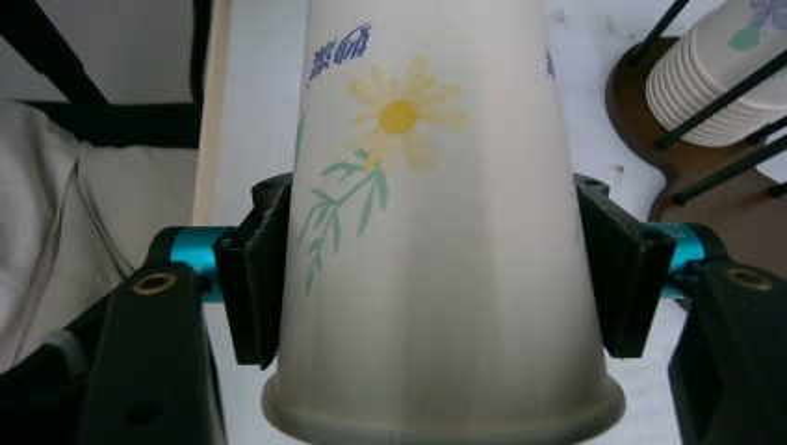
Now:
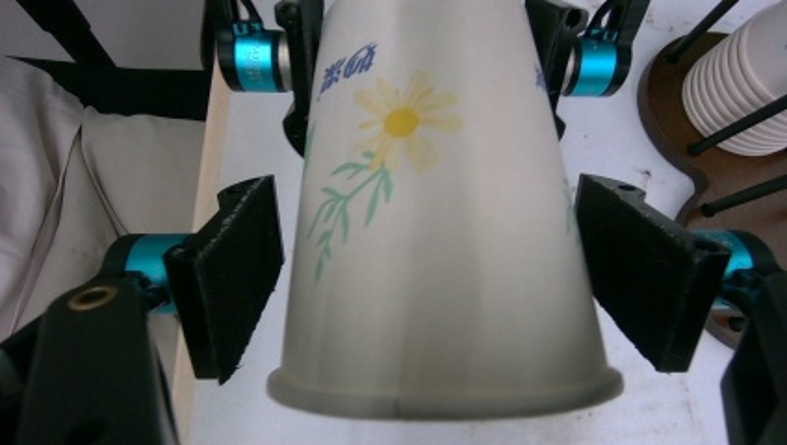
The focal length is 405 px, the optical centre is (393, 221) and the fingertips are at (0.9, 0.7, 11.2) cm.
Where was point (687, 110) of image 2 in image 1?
[651, 108]
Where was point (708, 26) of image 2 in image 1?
[661, 31]
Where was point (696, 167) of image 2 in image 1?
[665, 160]
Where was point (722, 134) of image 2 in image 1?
[684, 127]
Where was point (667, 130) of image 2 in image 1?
[634, 128]
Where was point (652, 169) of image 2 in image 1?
[624, 165]
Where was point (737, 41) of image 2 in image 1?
[688, 42]
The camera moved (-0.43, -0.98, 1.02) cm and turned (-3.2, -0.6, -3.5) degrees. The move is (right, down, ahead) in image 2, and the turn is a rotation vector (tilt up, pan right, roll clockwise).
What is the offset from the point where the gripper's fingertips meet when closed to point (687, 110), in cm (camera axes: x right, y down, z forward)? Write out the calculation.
Same point in image 1: (651, 108)
Lens distortion: small, but there's too little parallax to triangulate reliably
Depth by eye: about 24.6 cm
Right of the camera: about 18.1 cm
Down from the camera: about -6.9 cm
Offset = (right, down, depth) - fingertips = (18.1, -6.9, 24.6) - (0.9, 0.7, 11.2) = (17.2, -7.6, 13.4) cm
Between the fingers? no
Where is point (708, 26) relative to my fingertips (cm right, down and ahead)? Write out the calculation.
Same point in image 1: (661, 31)
Lens distortion: small
With the camera's turn undone = (661, 31) rotated by (3.2, 0.6, 3.5) degrees = (687, 19)
Disparity in x = 687 - 708 = -21 px
Pixels from centre = 687 - 393 = 294 px
Depth = (focal length * move right - pixels from centre * move ahead) / disparity = (405 * (-0.43) - 294 * 1.02) / (-21) = (-174.15 - 299.88) / (-21) = -474.03 / (-21) = 22.6 cm
Right of the camera: about 17.8 cm
Down from the camera: about -11.0 cm
Offset = (right, down, depth) - fingertips = (17.8, -11.0, 22.6) - (0.9, 0.7, 11.2) = (16.9, -11.7, 11.4) cm
Between the fingers? no
